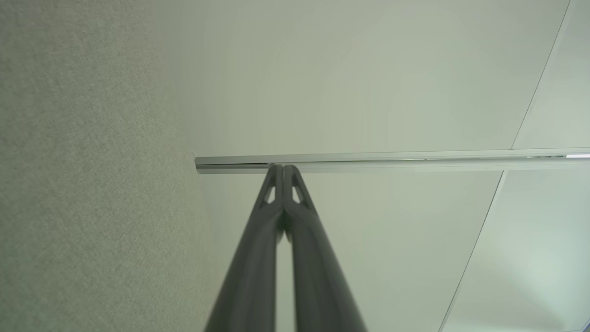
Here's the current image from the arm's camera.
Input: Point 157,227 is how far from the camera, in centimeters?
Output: roughly 27.7cm
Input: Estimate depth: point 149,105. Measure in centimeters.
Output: roughly 27.1cm
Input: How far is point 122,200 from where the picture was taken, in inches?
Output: roughly 8.7in
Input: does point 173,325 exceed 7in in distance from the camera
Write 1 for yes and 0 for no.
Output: 1
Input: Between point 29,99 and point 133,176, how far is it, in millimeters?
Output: roughly 115mm
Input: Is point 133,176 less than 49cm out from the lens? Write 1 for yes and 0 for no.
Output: 1
